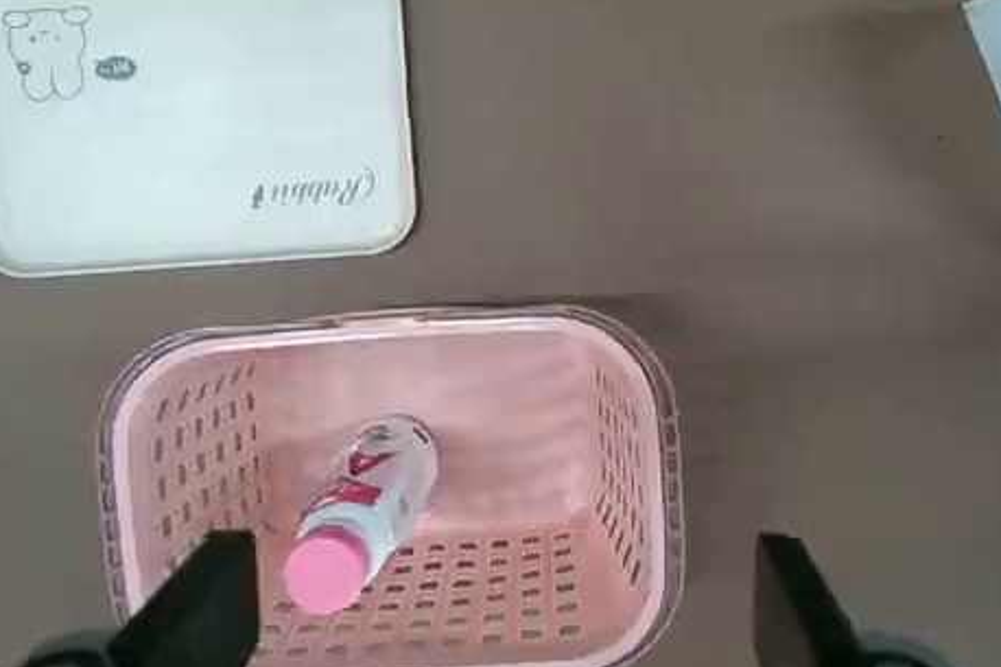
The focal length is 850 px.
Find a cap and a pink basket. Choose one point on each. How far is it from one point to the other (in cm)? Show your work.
Cap: pixel (326, 565), depth ≈ 40.7 cm
Pink basket: pixel (540, 569), depth ≈ 55.0 cm
Difference in the image plane ≈ 11.3 cm
Depth difference = 55.0 − 40.7 = 14.3 cm
Distance = √(difference in the image plane² + depth difference²) = √(11.3² + 14.3²) = 18.2 cm
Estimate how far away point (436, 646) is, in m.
0.473
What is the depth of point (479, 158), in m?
0.598
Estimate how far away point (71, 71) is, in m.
0.585
